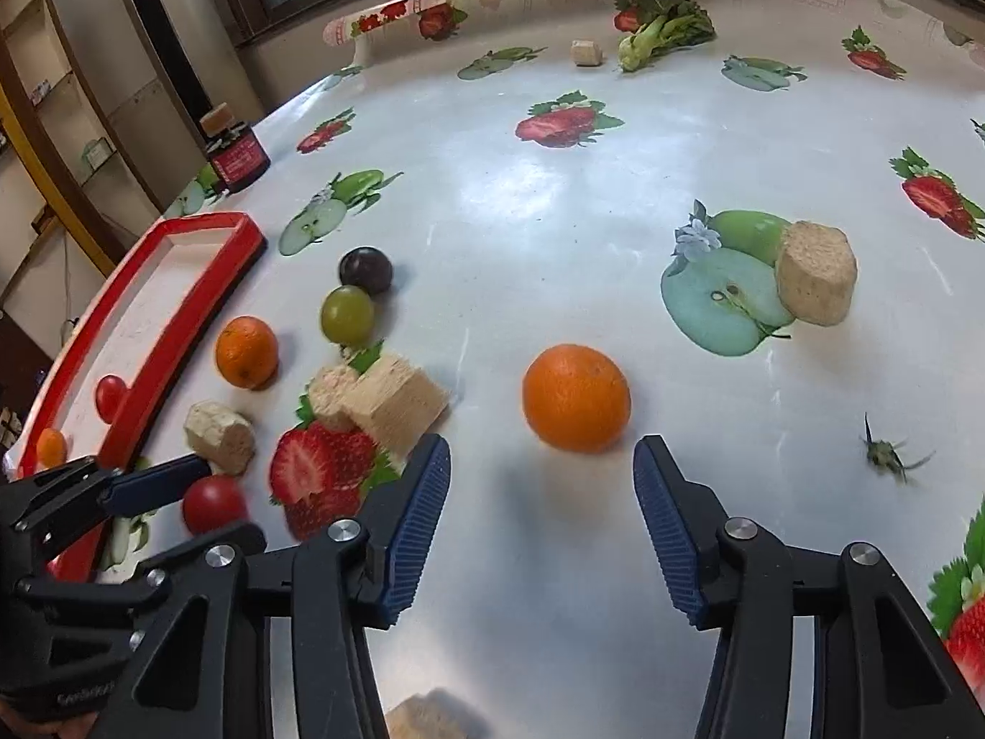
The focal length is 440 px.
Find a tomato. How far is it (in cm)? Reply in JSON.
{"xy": [214, 504], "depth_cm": 13.0}
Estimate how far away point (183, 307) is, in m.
0.209
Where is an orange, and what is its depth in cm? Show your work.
Position in the image: (576, 397)
Endpoints: (521, 391), (631, 405)
Apparent size = sqrt((631 - 521)**2 + (405 - 391)**2) = 111 px
True size ~ 3.5 cm
Depth = focal length * true size / apparent size = 440 * 3.5 / 111 = 13.9 cm
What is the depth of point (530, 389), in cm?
13.9
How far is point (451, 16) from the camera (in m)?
0.464
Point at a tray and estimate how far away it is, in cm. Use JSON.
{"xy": [167, 331], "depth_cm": 19.8}
